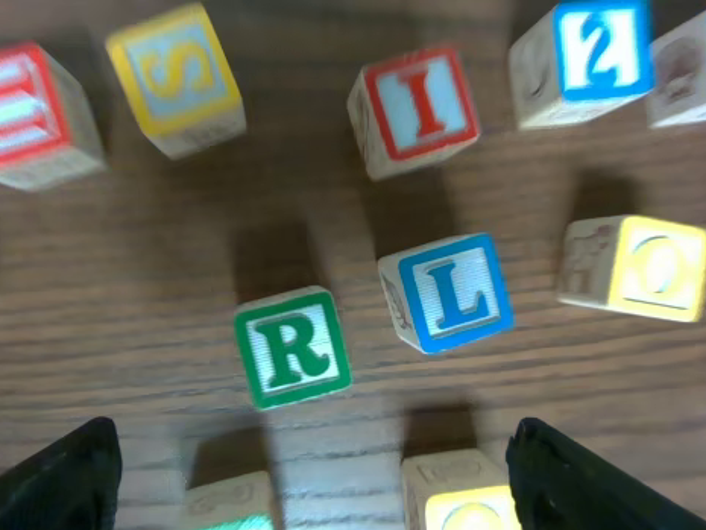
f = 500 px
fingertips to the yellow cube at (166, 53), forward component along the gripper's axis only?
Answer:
Approximately 3.2 inches.
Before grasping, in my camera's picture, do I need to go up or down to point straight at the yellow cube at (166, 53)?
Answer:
Move up in the image.
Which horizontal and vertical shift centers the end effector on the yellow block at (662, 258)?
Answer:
I'd say 4.3 inches to the right and 0.4 inches up.
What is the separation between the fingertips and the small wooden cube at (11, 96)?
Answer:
It measures 4.8 inches.
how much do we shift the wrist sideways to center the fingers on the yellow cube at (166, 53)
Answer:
Looks like 1.6 inches to the left.
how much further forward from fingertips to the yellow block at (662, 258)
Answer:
Around 2.7 inches forward.
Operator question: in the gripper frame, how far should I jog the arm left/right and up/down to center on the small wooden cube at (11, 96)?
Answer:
The sideways and vertical offset from the gripper's axis to the small wooden cube at (11, 96) is 3.2 inches to the left and 2.2 inches up.
